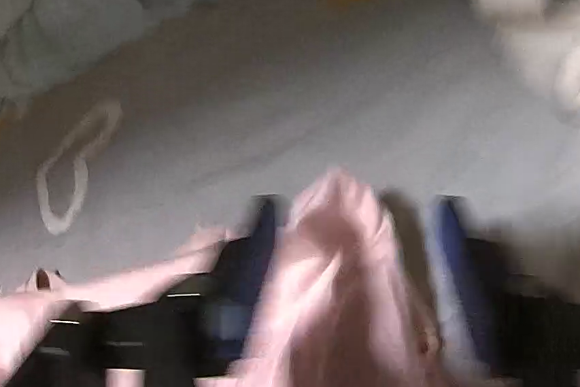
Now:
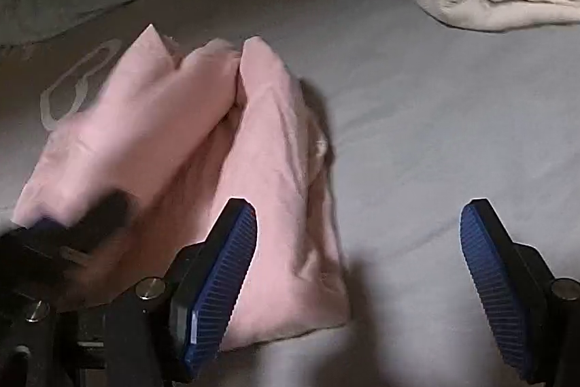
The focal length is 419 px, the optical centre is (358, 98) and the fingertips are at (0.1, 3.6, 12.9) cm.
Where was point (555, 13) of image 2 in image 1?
out of view
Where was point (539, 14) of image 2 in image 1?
out of view
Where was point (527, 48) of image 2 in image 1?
out of view
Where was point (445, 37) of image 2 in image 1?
[564, 133]
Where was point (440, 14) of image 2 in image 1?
[560, 100]
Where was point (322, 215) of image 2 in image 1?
out of view
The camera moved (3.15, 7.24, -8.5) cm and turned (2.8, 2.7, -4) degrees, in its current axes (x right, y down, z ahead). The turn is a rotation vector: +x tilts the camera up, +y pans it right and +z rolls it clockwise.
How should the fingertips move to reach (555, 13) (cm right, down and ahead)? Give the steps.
In image 1: out of view, so can't triangulate
Estimated depth ≈ 24.9 cm
Right of the camera ≈ 12.9 cm
Down from the camera ≈ -5.6 cm
From the fingertips = (right, down, depth) - fingertips = (12.9, -5.6, 24.9) - (0.1, 3.6, 12.9) = (12.8, -9.2, 12.0) cm
If I closed now, would that point be between the fingertips? no
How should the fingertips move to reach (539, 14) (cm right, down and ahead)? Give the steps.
In image 1: out of view, so can't triangulate
Estimated depth ≈ 25.2 cm
Right of the camera ≈ 11.8 cm
Down from the camera ≈ -5.5 cm
From the fingertips = (right, down, depth) - fingertips = (11.8, -5.5, 25.2) - (0.1, 3.6, 12.9) = (11.7, -9.1, 12.3) cm
If I closed now, would that point be between the fingertips? no
